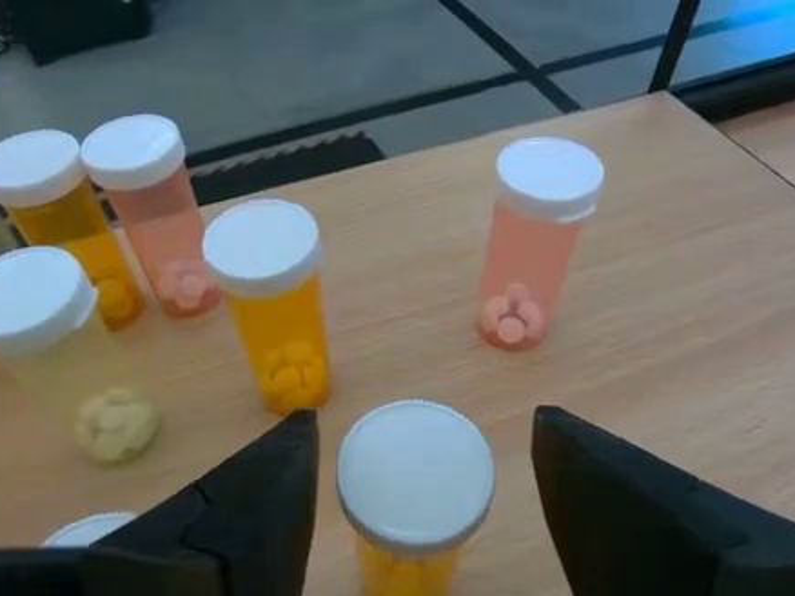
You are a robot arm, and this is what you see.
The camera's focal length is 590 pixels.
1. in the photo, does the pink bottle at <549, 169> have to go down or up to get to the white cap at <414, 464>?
down
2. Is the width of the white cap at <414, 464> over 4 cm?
no
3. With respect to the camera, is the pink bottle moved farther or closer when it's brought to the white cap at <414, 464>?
closer
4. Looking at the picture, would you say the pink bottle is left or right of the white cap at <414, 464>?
right
